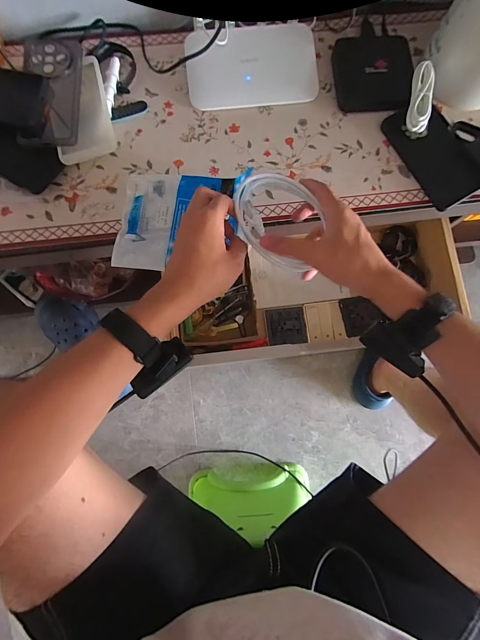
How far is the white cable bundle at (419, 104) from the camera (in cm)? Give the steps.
Edge pixels: (428, 60), (413, 138)
Real span ~ 11.7 cm
Apparent span = sqrt((428 - 413)**2 + (138 - 60)**2) = 79 px
Focal length ~ 300 px
Distance from the camera = focal length * real span / apparent span = 300 * 11.7 / 79 = 44.4 cm
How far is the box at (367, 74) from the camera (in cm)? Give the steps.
Edge pixels: (332, 74), (413, 74)
Real span ~ 12.4 cm
Apparent span = 413 - 332 = 81 px
Distance from the camera = focal length * real span / apparent span = 300 * 12.4 / 81 = 45.9 cm
